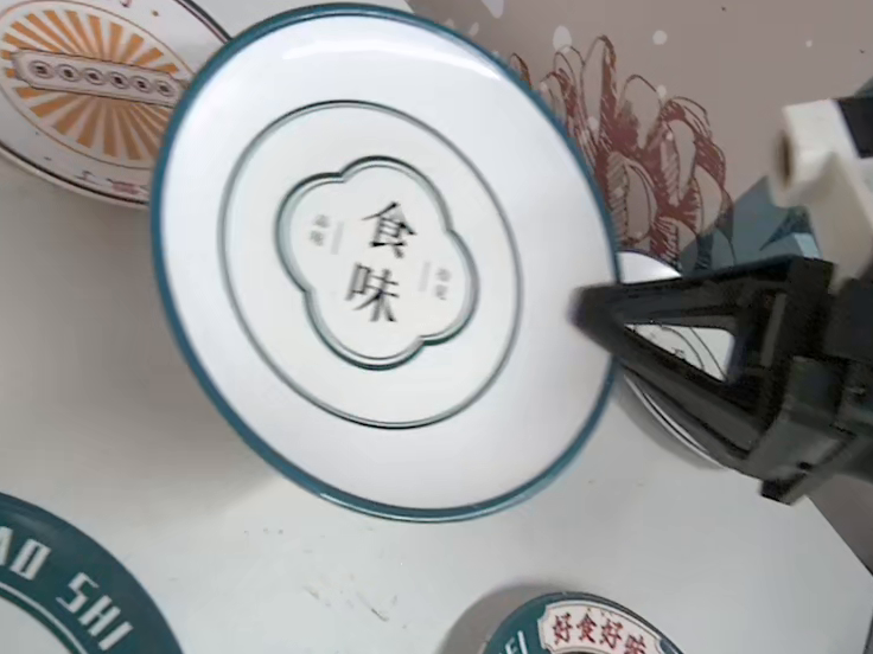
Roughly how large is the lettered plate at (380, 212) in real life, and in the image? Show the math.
Physical span ≈ 17.3 cm
Edges: (383, 8), (383, 514)
Span in the image = 514 − 8 = 506 px
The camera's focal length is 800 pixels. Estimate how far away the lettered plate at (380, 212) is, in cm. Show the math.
Depth = focal length × physical span ÷ span in the image = 800 × 17.3 ÷ 506 = 27.4 cm
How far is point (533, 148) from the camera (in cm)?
31.9
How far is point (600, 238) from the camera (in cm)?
31.9
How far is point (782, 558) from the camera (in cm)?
53.6
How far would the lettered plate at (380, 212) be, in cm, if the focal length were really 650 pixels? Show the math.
Depth = focal length × physical span ÷ span in the image = 650 × 17.3 ÷ 506 = 22.2 cm
